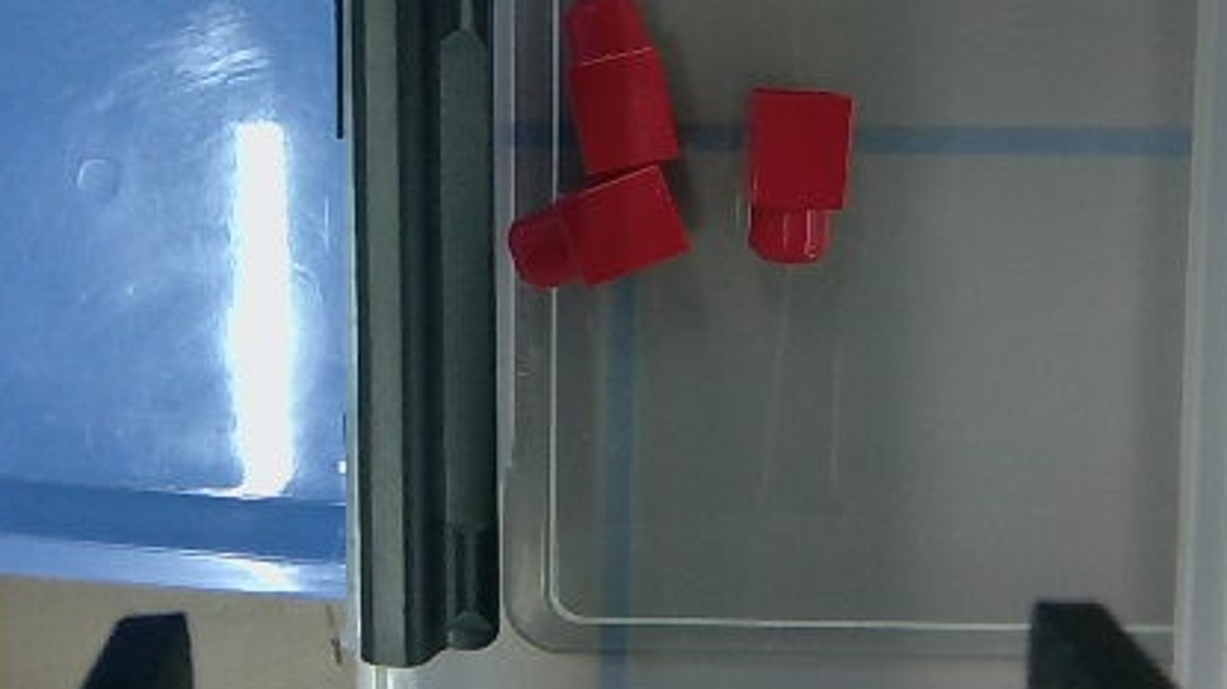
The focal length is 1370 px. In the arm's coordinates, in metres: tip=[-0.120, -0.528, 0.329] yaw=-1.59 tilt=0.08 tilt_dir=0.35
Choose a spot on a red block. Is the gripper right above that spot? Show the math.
Red block: pixel (799, 134)
Where the gripper would land: (568, 285)
Offset right in the picture ≈ 0.076 m
Offset up in the picture ≈ 0.049 m
Picture right, in the arm's axes = (cos(yaw), sin(yaw)) = (cos(-1.59), sin(-1.59)) = (-0.019, -1.000)
Picture up, in the arm's axes = (-sin(yaw), cos(yaw)) = (1.000, -0.019)
Move = offset right × picture right + offset up × picture up = 0.076 × (-0.019, -1.000) + 0.049 × (1.000, -0.019) = (0.048, -0.077) m
Goal = tip + move = (-0.120, -0.528) + (0.048, -0.077) = (-0.072, -0.605) m
Distance to move = √(0.048² + (-0.077)²) = 0.091 m
Lined up (within 0.02 m)? 0.091 ≥ 0.02, so no
